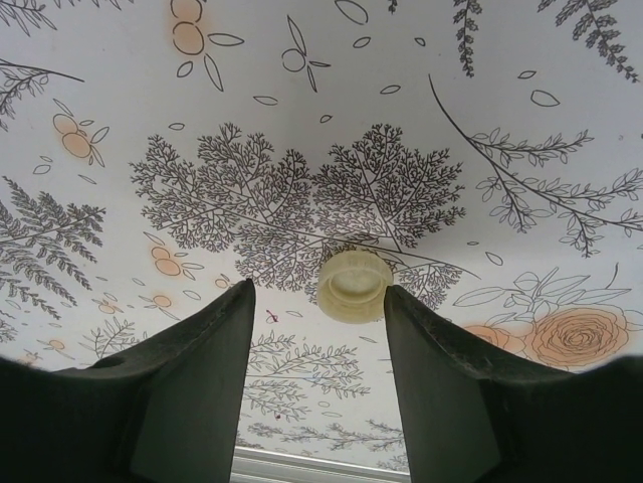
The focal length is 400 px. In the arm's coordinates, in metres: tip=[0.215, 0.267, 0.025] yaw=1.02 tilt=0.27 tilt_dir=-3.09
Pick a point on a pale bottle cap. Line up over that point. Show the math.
Pale bottle cap: pixel (354, 286)
Going straight down, the gripper lands at: (323, 273)
Offset right in the image: about 0.013 m
Offset up in the image: about -0.006 m
Image right, in the arm's axes = (cos(yaw), sin(yaw)) = (cos(1.02), sin(1.02)) = (0.523, 0.852)
Image up, in the arm's axes = (-sin(yaw), cos(yaw)) = (-0.852, 0.523)
Move = offset right * image right + offset up * image up = 0.013 * (0.523, 0.852) + (-0.006) * (-0.852, 0.523) = (0.012, 0.008) m
Target = tip + move = (0.215, 0.267) + (0.012, 0.008) = (0.227, 0.275) m
Length of the move = sqrt(0.012^2 + 0.008^2) = 0.014 m
Lined up before moving (within 0.02 m)? 0.014 < 0.02, so yes
